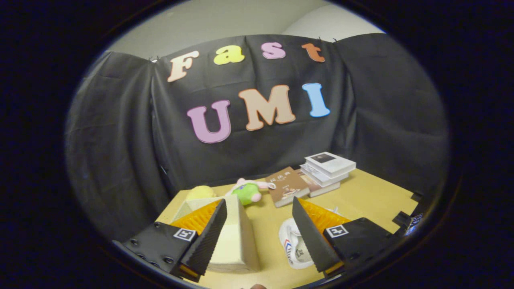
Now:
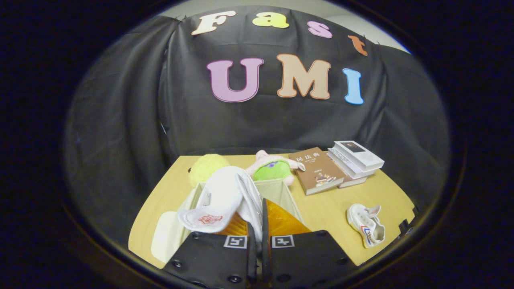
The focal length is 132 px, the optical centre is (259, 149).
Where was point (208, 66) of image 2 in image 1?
[188, 114]
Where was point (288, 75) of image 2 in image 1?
[251, 109]
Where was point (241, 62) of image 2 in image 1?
[212, 106]
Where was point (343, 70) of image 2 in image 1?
[303, 86]
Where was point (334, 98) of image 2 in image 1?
[300, 117]
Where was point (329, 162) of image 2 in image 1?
[296, 177]
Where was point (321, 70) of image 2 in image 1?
[280, 95]
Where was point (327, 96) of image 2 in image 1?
[292, 118]
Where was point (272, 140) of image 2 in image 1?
[255, 168]
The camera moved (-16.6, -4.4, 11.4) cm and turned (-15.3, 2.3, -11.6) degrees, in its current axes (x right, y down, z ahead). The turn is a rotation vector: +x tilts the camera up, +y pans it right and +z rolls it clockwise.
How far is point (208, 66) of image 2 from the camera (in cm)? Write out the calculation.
Same point in image 1: (188, 114)
Lens distortion: too large to triangulate
Estimated depth ≈ 58.5 cm
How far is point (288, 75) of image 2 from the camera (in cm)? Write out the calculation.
Same point in image 1: (251, 109)
Lens distortion: too large to triangulate
Estimated depth ≈ 64.0 cm
